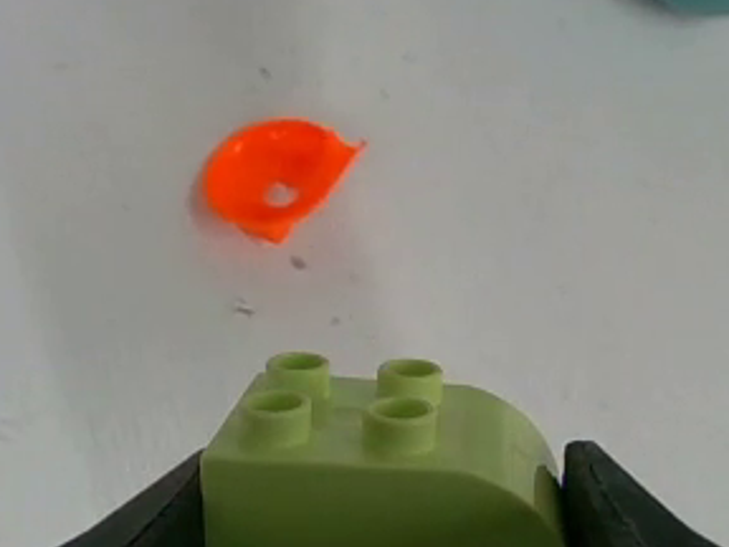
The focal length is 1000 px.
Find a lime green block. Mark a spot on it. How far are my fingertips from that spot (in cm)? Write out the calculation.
Where the fingertips would meet: at (400, 466), depth ≈ 14.9 cm
Lime green block: at (398, 487), depth ≈ 12.2 cm
Forward = object depth - fingertip depth = 12.2 - 14.9 = -2.7 cm
Right of the fingertips ≈ 0.1 cm
Down from the fingertips ≈ -0.1 cm
Distance = √(forward² + right² + down²) = √((-2.7)² + 0.1² + (-0.1)²) = 2.7 cm
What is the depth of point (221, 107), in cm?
34.9
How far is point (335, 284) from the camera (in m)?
0.364
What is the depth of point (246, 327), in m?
0.343
